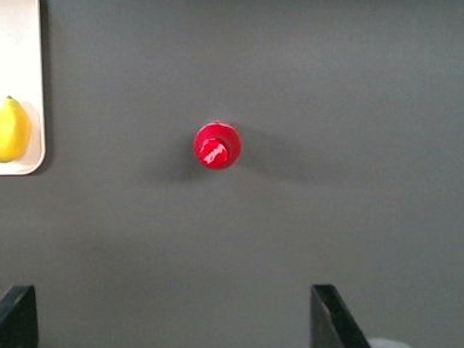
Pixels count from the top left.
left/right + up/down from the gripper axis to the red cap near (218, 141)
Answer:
right by 29 mm; up by 1 mm
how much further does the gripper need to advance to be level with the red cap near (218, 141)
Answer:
about 337 mm
